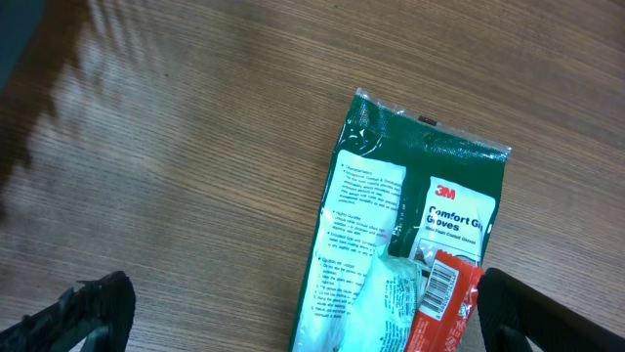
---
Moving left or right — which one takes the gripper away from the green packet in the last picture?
left
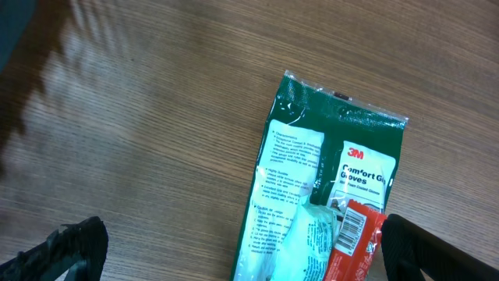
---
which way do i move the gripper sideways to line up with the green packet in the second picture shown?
right
